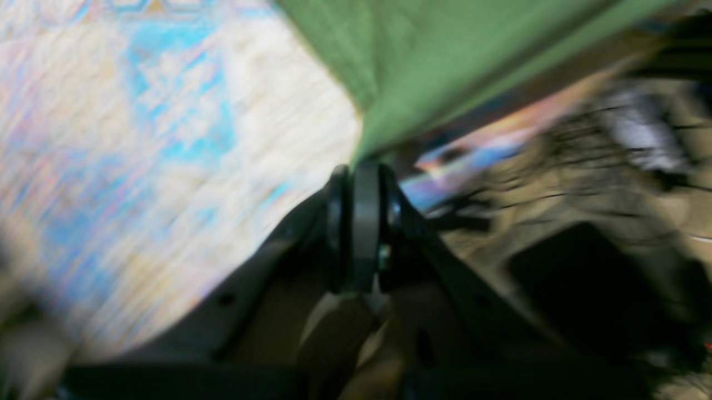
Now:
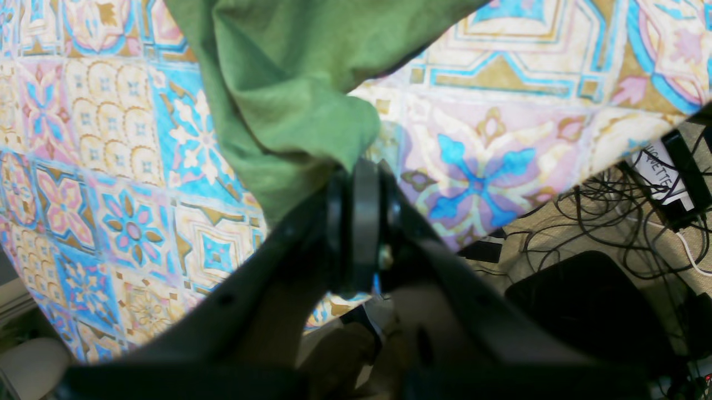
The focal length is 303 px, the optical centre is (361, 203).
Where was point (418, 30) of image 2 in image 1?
out of view
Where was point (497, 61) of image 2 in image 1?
out of view
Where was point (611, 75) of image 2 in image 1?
out of view
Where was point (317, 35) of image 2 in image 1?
out of view
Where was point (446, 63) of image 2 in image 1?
out of view
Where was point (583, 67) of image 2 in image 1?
out of view
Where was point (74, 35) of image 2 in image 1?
out of view
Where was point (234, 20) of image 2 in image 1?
out of view
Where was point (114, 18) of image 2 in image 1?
out of view
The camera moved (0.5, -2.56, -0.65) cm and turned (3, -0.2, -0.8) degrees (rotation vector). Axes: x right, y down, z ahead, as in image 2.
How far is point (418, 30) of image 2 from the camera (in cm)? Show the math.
Same point in image 1: out of view, so can't triangulate
Depth ≈ 14.2 cm
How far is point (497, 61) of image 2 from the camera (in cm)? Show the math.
Same point in image 1: out of view, so can't triangulate
Depth ≈ 13.9 cm
